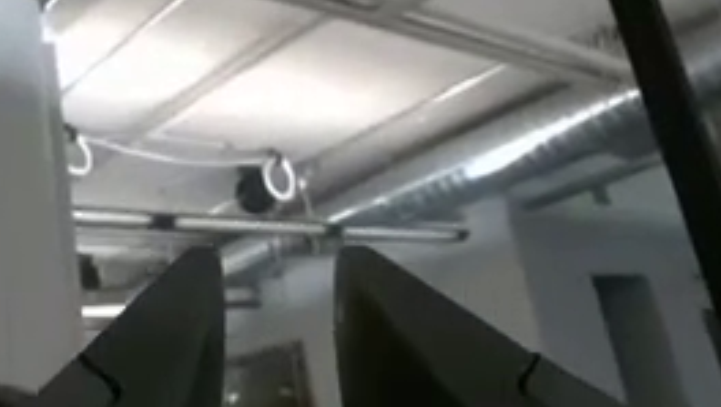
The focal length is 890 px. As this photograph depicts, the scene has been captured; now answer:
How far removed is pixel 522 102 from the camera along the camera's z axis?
5393 mm

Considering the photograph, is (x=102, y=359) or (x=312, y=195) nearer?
(x=102, y=359)

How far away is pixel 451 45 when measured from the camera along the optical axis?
411.8 centimetres

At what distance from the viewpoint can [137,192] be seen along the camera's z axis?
16.587 ft

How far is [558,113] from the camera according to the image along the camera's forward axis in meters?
5.250

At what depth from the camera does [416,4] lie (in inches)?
150.45

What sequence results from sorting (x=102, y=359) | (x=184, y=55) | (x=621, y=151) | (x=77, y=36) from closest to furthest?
(x=102, y=359) → (x=77, y=36) → (x=184, y=55) → (x=621, y=151)

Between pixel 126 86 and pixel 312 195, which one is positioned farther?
pixel 312 195

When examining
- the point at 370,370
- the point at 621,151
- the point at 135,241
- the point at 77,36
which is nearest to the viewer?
the point at 370,370

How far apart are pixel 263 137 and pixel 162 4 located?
5.260 feet

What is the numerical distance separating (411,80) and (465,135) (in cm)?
68.9

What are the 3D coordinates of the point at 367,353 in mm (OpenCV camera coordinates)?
(0, 16, 99)

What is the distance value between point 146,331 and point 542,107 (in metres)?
5.355

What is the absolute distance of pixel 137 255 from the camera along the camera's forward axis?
5247 millimetres

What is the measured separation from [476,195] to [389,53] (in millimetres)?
1549

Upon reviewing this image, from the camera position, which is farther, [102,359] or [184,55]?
[184,55]

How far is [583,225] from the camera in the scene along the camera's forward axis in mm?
6199

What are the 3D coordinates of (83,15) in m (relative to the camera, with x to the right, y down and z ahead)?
(-1.179, -0.801, 3.598)

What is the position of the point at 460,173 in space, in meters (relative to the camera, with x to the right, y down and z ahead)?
(0.576, -0.189, 5.510)

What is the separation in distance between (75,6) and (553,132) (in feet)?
9.504

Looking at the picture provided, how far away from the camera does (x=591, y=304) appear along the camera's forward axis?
6010 mm

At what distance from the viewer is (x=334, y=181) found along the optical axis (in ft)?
18.792

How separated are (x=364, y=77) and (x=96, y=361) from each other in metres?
4.789
